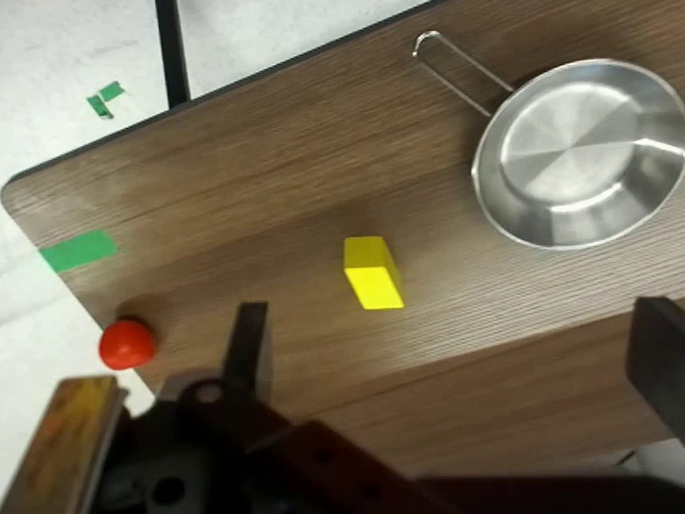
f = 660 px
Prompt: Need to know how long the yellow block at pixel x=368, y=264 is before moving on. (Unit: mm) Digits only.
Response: 53

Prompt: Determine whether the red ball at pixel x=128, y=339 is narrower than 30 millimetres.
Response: No.

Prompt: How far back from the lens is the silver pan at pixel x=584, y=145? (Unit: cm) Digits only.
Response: 44

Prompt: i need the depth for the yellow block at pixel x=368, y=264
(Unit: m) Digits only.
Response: 0.46

